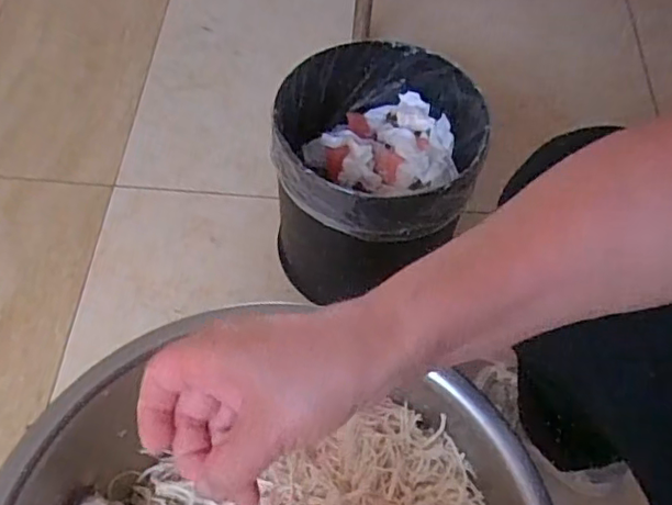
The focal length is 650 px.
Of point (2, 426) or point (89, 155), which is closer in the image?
point (2, 426)

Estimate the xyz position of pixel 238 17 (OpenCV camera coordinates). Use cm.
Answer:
(-16.8, -40.6, 112.1)

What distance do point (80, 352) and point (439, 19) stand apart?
0.835 meters

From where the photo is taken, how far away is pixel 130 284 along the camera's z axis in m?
0.837

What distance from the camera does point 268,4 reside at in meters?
1.157

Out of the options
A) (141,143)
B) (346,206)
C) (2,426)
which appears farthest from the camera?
(141,143)

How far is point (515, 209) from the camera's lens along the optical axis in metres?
0.327

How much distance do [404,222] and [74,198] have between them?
51.3 cm

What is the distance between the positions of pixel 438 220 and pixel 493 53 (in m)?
0.683

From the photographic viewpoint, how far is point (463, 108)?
713 mm

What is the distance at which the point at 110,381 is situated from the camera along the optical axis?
0.416 meters

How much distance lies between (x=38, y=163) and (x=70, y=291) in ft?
0.772

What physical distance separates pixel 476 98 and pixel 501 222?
0.416 m

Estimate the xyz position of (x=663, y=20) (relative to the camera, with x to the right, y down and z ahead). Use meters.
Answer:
(0.658, -0.466, 1.305)

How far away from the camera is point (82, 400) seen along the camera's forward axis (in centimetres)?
40.8

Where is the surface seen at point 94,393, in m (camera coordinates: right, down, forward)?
(-0.152, 0.089, 0.411)

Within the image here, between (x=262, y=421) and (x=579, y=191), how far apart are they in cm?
19.1

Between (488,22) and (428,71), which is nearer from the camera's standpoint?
(428,71)

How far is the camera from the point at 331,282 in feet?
2.634

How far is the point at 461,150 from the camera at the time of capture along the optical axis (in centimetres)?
70.5

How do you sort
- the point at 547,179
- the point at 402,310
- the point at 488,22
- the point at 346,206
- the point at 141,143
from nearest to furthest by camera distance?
the point at 402,310, the point at 547,179, the point at 346,206, the point at 141,143, the point at 488,22

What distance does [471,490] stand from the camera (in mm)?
446

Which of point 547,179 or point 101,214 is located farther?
point 101,214
